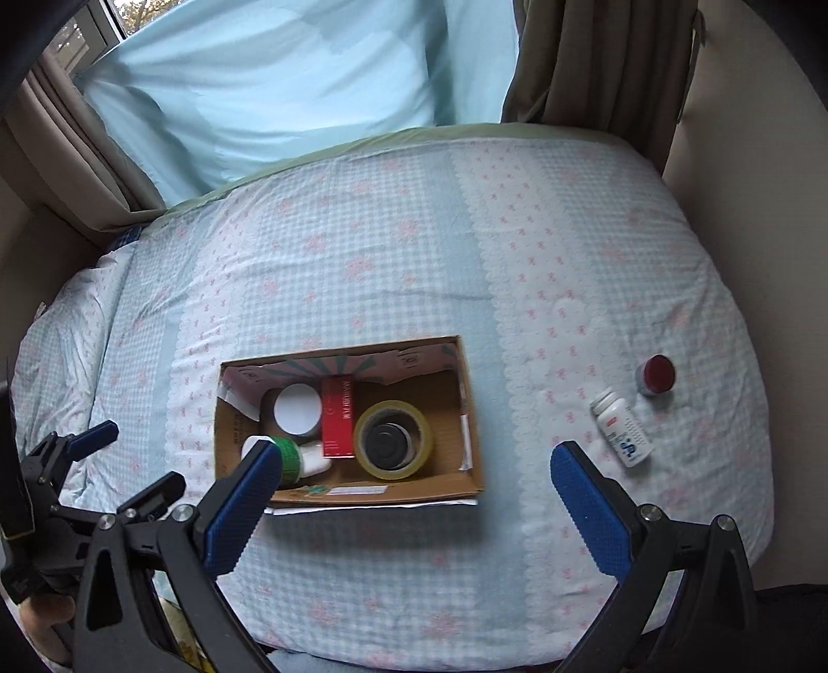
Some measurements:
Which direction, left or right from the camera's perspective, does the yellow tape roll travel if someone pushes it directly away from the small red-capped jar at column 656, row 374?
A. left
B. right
A.
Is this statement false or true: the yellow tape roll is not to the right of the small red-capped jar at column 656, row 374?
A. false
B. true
B.
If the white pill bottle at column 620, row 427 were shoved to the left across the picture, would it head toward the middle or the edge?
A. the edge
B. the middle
B.
